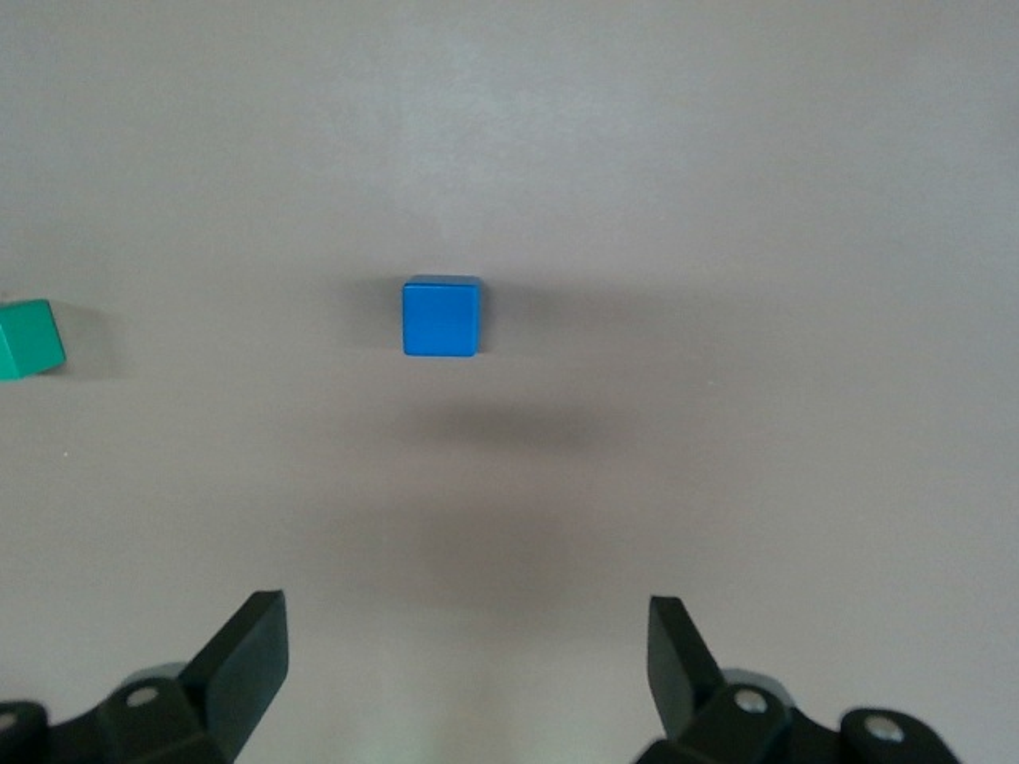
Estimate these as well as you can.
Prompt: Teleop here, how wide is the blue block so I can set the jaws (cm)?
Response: 5.3 centimeters

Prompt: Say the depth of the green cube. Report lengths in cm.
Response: 43.3 centimeters

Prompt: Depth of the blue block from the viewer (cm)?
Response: 41.4 centimeters

